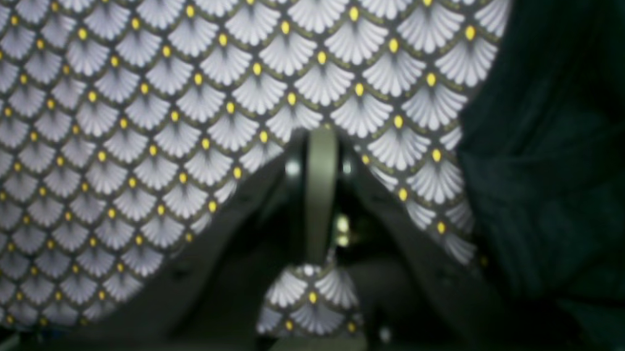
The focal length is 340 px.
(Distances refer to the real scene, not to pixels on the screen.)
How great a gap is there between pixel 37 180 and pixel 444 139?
0.278m

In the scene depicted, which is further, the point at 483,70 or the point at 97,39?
the point at 97,39

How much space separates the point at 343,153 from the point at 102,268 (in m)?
0.223

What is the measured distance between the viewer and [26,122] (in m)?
0.238

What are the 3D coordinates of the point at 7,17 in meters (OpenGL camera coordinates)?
(-0.215, 0.111, -0.230)

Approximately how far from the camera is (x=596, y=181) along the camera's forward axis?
154mm

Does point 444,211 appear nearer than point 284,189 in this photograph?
No

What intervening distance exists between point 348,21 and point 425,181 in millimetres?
96

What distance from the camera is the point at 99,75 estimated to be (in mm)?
218

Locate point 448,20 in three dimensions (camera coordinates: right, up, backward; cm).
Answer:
(6.9, 7.9, -16.8)

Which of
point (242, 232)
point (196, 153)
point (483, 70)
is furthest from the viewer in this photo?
point (196, 153)

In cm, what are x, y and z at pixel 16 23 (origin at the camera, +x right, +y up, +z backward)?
(-20.7, 10.6, -22.9)

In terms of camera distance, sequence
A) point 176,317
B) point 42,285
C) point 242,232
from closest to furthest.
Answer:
point 176,317 < point 242,232 < point 42,285

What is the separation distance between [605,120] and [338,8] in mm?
141

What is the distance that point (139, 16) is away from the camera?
0.677ft

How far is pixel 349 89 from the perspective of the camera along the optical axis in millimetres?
184

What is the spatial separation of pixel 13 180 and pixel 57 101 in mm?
74

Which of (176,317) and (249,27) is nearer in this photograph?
(176,317)

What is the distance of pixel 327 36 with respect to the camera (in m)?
0.183

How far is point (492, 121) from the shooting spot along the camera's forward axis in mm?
165

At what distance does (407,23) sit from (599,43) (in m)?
0.087

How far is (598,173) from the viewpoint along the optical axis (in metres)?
0.154

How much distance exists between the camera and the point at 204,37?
0.199 meters
